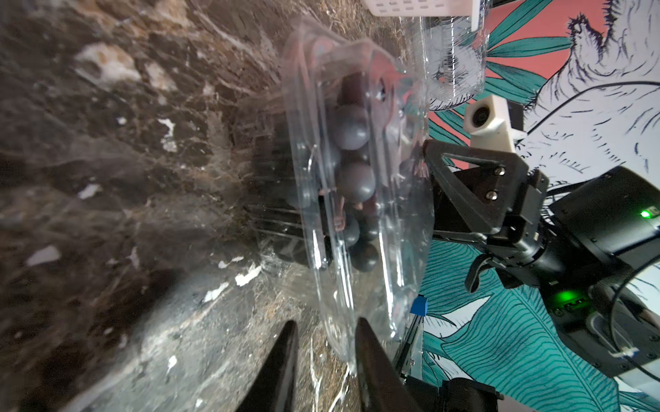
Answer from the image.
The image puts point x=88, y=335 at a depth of 7.4 cm.
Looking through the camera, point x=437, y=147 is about 17.2 cm away.
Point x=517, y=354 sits 56.8 cm from the camera.
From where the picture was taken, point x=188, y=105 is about 9.9 cm away.
